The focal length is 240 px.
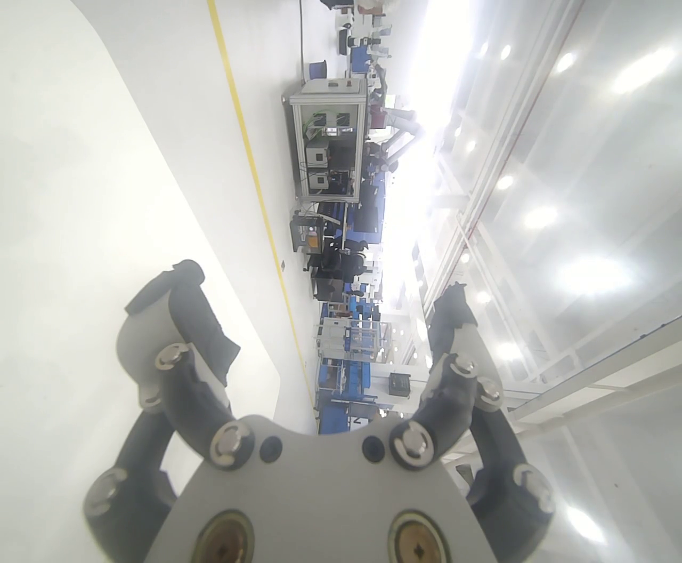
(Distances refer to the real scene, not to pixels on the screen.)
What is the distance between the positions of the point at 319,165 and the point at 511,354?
562.5cm

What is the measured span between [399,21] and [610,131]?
4112mm

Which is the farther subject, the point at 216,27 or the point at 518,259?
the point at 518,259

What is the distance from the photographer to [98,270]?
242 millimetres

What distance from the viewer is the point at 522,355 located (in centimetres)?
497.4

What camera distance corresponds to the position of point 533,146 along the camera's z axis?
15.613 feet

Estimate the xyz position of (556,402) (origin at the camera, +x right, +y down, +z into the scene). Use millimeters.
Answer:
(4080, 2194, 4246)

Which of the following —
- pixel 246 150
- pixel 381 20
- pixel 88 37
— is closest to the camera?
pixel 88 37

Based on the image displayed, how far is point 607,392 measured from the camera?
3.89 metres

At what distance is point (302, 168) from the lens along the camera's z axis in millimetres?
3125

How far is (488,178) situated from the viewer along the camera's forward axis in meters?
5.61

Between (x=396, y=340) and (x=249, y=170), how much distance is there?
6.44 m

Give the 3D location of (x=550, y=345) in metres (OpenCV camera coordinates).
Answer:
(4.220, 1.252, 4.519)

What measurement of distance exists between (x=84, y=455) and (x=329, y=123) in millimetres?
3343

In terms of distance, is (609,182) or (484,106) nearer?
(609,182)

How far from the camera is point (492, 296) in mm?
5534

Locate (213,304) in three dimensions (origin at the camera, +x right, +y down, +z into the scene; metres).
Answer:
(-0.217, 0.047, 0.451)

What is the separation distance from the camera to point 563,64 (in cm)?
421.9

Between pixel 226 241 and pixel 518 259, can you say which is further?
pixel 518 259

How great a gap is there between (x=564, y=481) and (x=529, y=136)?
21.027 ft

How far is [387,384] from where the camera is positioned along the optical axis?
21.278 ft

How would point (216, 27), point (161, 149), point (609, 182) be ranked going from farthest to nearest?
point (609, 182) > point (216, 27) > point (161, 149)

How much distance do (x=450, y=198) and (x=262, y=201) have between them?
5795 millimetres
